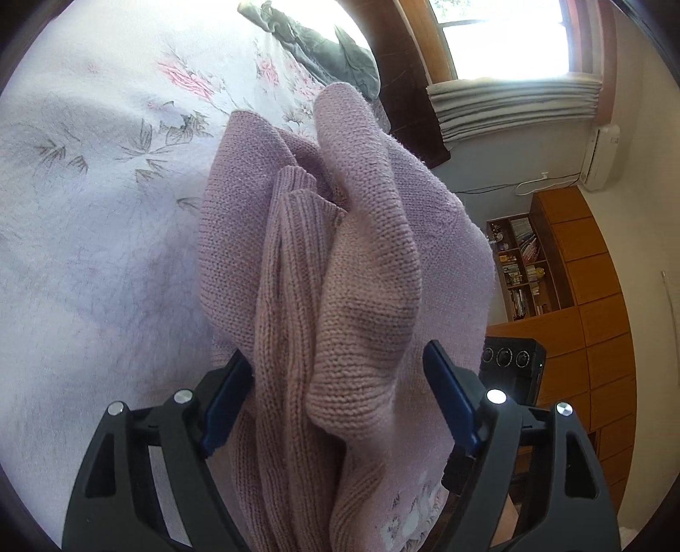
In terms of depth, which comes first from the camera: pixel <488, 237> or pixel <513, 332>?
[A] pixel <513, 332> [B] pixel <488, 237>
A
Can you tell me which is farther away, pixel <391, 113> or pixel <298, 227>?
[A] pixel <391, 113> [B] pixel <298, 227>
A
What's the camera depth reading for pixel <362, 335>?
0.3ft
